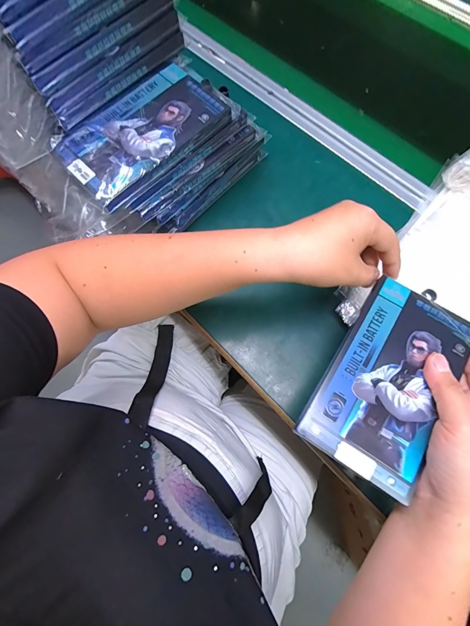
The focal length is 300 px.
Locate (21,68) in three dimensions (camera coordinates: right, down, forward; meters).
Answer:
(-0.176, -0.202, 0.247)

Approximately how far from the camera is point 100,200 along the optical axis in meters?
0.274

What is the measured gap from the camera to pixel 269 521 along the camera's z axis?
330 mm

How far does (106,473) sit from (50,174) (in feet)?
0.956

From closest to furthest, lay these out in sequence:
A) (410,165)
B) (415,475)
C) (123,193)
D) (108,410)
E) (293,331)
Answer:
(108,410)
(415,475)
(123,193)
(293,331)
(410,165)

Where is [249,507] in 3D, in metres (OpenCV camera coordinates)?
(0.014, 0.192, 0.296)

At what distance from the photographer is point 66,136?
299 mm

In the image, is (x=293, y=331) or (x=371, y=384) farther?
(x=293, y=331)

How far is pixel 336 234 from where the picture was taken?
0.763 feet

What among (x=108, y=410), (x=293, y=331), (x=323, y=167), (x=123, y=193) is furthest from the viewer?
(x=323, y=167)

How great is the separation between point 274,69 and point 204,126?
0.221 metres

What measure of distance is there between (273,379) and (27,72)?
1.171ft

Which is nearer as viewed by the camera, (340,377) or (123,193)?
(340,377)

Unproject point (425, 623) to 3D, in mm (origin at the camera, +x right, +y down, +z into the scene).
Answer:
(128, 209, 202)

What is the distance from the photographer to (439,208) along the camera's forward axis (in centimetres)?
35.9

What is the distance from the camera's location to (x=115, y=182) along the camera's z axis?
0.282 m

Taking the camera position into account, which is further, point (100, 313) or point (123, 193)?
point (123, 193)

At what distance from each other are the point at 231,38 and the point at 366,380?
0.430 metres

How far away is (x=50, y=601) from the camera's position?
5.53 inches

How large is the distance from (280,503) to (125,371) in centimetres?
27.5

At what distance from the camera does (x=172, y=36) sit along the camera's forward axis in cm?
31.6

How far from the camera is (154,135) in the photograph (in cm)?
29.7

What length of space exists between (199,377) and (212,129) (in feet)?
1.083
